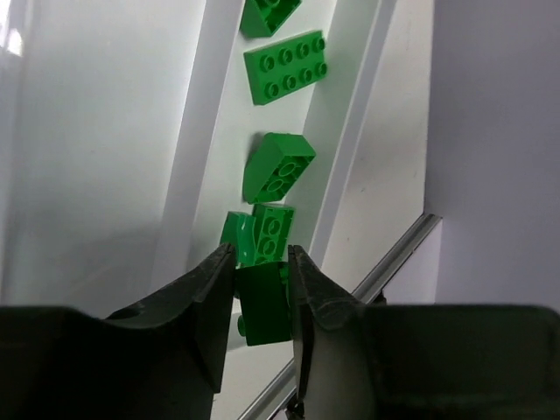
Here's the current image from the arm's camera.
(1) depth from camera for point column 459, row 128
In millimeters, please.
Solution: About 469 mm from the camera.
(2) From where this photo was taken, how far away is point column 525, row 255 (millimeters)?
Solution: The depth is 511 mm.
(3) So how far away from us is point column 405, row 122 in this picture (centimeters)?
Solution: Estimated at 38.9 cm.
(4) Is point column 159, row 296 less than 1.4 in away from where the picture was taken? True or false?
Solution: False
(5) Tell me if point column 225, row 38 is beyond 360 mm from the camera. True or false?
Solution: False
